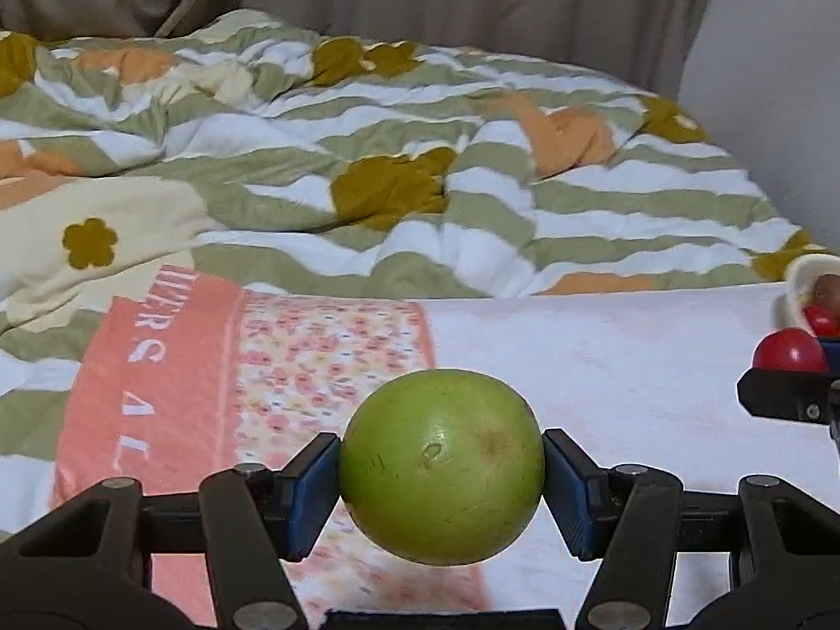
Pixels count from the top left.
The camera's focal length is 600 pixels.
[request] Quick one: is the green fruit @ (440, 458) under 0.8 inches wide?
[A] No [B] Yes
[reply] [A] No
[request] Find the distance between the green fruit @ (440, 458) and the small red fruit @ (788, 349).
[A] 5.8 inches [B] 1.3 inches [C] 2.8 inches [D] 12.3 inches
[reply] [A] 5.8 inches
[request] Range to the green fruit @ (440, 458)?
[A] 1.0 inches [B] 1.7 inches [C] 4.9 inches [D] 2.8 inches
[reply] [C] 4.9 inches
[request] How far off is the small red fruit @ (788, 349) from whoever took this picture?
[A] 7.7 inches [B] 5.3 inches
[reply] [A] 7.7 inches
